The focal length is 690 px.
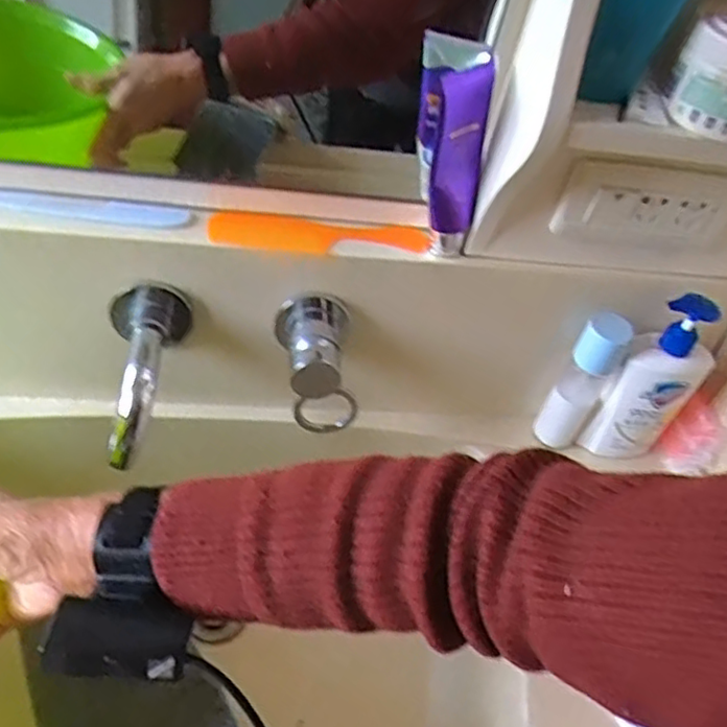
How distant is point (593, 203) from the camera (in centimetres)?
55.5

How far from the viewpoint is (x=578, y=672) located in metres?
0.284

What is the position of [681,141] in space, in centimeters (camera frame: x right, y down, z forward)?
(21.7, -15.2, 47.3)

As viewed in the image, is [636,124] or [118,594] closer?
[118,594]

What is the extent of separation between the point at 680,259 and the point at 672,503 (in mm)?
405

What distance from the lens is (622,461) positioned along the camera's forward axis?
72.2cm

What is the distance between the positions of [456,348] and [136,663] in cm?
41.9

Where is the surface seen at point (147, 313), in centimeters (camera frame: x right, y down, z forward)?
(-18.3, -4.2, 58.7)

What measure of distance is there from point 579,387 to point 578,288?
11.0 centimetres

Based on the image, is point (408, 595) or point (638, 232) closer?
point (408, 595)

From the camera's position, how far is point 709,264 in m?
0.617

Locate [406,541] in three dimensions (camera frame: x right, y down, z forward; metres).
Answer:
(0.021, 0.086, 0.333)

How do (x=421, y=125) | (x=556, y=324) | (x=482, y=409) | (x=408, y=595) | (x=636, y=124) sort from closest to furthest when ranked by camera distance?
(x=408, y=595), (x=636, y=124), (x=421, y=125), (x=556, y=324), (x=482, y=409)

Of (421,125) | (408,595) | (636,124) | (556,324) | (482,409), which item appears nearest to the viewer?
(408,595)

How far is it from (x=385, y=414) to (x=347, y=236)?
0.197 meters

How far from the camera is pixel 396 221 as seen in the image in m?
0.600

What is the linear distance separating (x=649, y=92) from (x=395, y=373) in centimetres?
33.3

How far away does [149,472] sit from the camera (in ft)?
2.222

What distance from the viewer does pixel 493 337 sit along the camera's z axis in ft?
2.182

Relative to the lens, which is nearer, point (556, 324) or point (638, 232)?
point (638, 232)

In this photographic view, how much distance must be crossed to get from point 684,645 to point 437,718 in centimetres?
48.1

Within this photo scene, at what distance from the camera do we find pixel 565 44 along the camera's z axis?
435 millimetres

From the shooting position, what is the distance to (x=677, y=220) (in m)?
0.578
